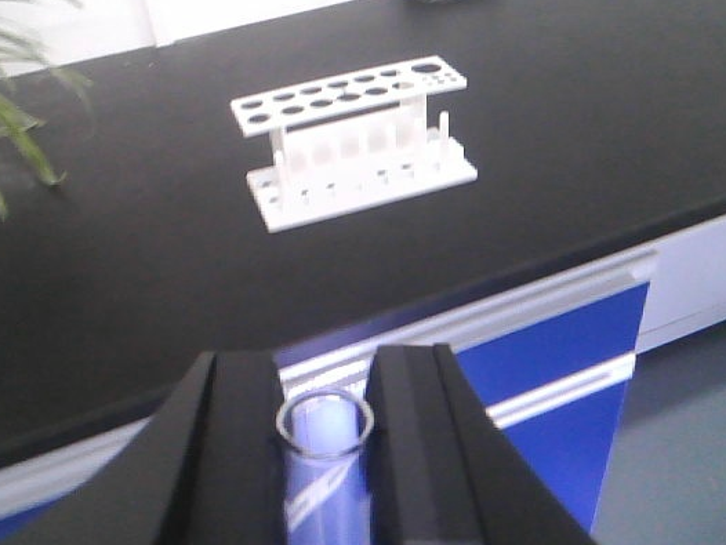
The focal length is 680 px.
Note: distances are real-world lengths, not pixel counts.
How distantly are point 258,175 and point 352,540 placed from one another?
2.055 ft

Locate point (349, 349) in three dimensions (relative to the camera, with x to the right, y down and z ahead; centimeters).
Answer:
(-1.1, 6.2, 54.8)

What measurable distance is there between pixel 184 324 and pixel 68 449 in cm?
12.3

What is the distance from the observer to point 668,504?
126.0 cm

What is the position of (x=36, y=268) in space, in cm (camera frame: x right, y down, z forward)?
(-30.5, -0.4, 62.0)

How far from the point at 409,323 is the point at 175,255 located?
227mm

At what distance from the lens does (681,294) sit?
4.706 feet

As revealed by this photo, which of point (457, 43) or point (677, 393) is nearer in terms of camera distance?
point (457, 43)

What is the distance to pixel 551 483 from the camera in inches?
34.42

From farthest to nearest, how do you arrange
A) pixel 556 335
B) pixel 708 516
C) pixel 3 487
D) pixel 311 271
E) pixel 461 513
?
pixel 708 516 → pixel 556 335 → pixel 311 271 → pixel 3 487 → pixel 461 513

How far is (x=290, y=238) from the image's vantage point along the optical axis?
627 millimetres

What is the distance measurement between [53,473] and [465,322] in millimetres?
345

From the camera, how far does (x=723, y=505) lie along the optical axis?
1253mm

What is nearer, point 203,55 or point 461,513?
point 461,513

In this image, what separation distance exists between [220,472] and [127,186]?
0.685m

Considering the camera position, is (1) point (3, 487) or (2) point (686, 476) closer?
(1) point (3, 487)

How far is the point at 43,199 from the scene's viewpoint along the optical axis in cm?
71.1

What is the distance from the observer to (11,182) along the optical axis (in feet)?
2.445

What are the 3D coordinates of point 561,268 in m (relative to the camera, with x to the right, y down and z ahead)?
(0.168, -0.004, 0.590)

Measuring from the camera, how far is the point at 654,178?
0.657m

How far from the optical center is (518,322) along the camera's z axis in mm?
659

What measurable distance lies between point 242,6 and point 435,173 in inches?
23.03

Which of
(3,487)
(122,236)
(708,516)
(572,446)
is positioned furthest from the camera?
(708,516)
